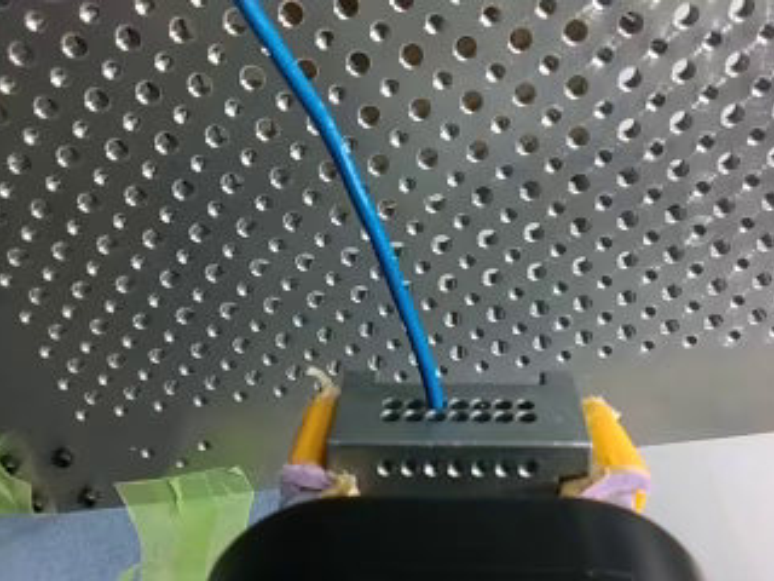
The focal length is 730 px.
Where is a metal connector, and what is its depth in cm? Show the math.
Location: (455, 444)
Edge pixels: (327, 434), (588, 434)
Apparent size = 588 - 327 = 261 px
Actual size ≈ 4.0 cm
Depth = focal length × actual size / apparent size = 730 × 4.0 / 261 = 11.2 cm
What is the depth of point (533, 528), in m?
0.08
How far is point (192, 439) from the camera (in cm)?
37.6
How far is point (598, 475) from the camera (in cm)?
11.4
